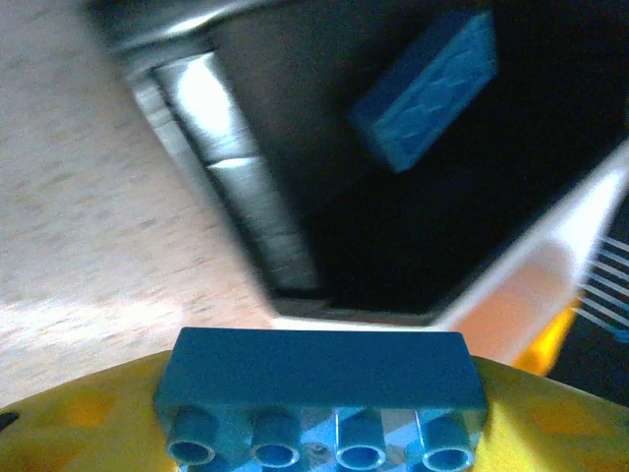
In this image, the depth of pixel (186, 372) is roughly 75 mm.
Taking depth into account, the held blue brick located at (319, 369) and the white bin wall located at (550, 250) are 228 mm apart.
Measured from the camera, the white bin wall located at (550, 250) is 244 mm away.
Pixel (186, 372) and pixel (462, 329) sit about 216 mm from each other.
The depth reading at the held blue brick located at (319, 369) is 74 mm.
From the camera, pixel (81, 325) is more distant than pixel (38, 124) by 37 mm.
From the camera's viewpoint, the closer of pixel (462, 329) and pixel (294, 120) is pixel (294, 120).
